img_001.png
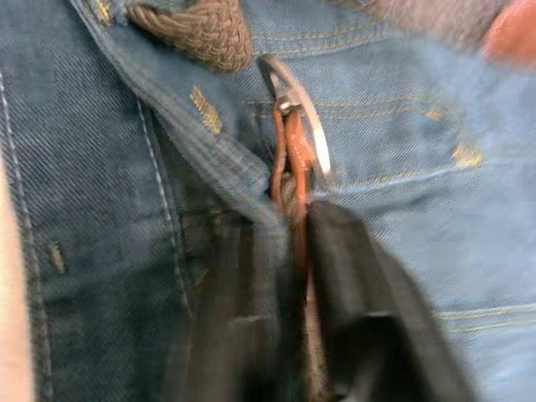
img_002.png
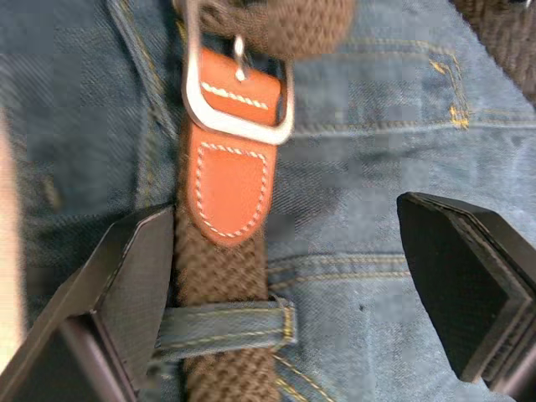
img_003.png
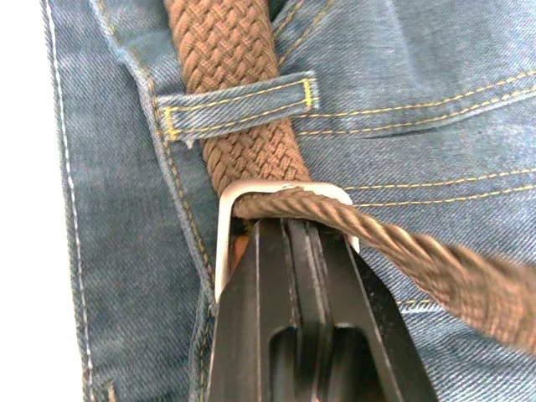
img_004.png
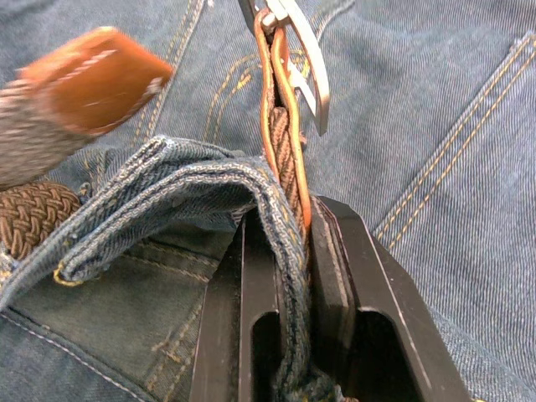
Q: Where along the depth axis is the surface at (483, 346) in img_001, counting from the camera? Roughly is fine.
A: Estimated at 15 centimeters.
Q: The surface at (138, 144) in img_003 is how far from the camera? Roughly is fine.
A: Approximately 11 centimeters.
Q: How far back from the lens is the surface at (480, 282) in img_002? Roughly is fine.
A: It's about 6 centimeters away.
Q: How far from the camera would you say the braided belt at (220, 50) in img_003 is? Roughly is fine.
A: Maybe 10 centimeters.
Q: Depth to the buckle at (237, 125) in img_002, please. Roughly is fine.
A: Estimated at 10 centimeters.
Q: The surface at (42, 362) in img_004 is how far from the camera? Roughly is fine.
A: Maybe 13 centimeters.
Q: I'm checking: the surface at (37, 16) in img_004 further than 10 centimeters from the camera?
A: Yes.
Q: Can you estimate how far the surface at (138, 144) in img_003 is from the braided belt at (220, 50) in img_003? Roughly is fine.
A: Around 4 centimeters, point to point.
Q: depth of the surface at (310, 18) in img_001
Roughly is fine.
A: 15 centimeters.
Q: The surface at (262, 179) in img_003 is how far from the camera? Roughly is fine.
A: The surface at (262, 179) in img_003 sits about 9 centimeters away.
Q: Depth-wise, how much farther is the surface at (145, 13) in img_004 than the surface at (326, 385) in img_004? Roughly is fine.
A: By about 16 centimeters.
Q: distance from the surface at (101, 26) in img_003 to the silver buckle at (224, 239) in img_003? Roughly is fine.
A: Estimated: 8 centimeters.
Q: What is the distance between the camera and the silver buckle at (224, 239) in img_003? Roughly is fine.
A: Somewhere near 8 centimeters.
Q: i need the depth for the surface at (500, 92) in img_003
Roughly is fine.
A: It's roughly 12 centimeters from the lens.
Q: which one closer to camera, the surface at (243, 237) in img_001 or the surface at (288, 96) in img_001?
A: the surface at (243, 237) in img_001
